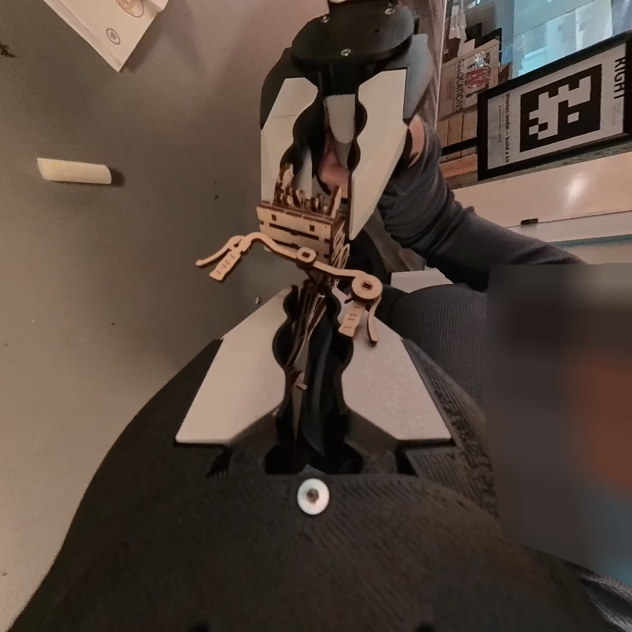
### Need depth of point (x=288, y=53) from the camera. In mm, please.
171 mm.

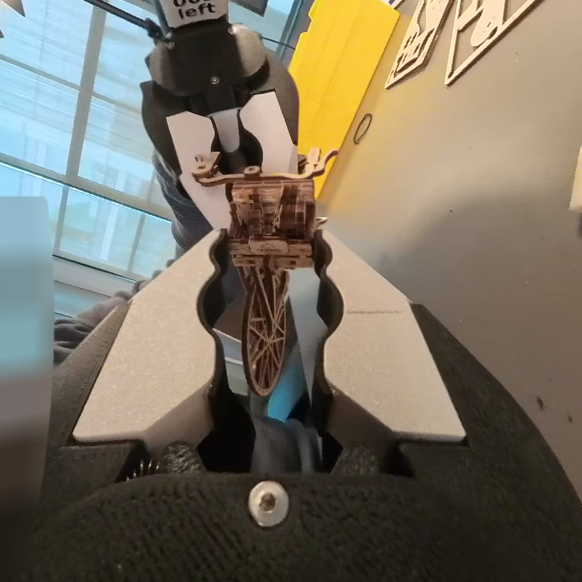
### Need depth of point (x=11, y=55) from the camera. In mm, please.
2312 mm.

